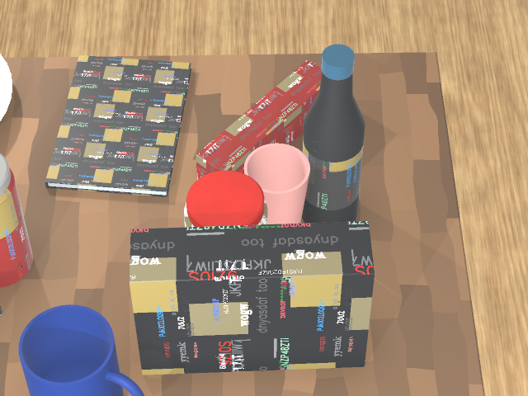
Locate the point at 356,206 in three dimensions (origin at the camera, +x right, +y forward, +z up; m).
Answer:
(0.096, 1.354, -0.009)

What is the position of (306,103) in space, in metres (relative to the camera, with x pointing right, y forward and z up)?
(0.046, 1.416, 0.102)

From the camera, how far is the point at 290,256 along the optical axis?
3.770 feet

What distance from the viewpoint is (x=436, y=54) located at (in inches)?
60.10

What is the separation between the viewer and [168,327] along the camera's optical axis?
119.0 cm

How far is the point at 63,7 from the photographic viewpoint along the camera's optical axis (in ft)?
9.48

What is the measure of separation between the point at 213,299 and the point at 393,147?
0.36 meters

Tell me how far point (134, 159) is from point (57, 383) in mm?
343

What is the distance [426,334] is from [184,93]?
1.321 ft

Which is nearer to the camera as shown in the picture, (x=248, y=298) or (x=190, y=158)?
(x=248, y=298)

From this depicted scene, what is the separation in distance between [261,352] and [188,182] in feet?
0.82

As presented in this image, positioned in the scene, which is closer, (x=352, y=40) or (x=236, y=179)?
(x=236, y=179)

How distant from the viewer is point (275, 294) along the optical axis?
1156mm

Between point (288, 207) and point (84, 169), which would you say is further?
point (84, 169)

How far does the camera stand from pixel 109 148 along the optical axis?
1.42 meters

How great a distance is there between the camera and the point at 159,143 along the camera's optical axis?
142.6cm

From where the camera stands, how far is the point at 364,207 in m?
1.38

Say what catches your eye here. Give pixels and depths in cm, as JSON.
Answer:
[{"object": "bottle", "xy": [333, 142], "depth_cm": 125.0}, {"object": "box", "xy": [264, 122], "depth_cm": 139.1}]
